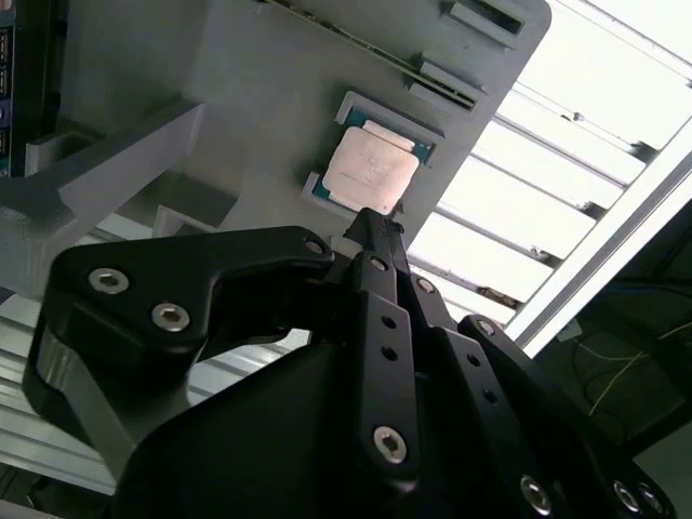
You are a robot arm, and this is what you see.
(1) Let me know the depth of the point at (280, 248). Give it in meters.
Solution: about 0.105 m
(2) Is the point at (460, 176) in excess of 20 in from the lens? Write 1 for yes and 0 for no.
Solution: 0
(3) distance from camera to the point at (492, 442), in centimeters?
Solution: about 7.1 cm
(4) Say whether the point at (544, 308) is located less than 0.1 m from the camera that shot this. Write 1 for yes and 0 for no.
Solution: 0
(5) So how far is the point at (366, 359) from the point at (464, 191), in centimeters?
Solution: about 19.7 cm
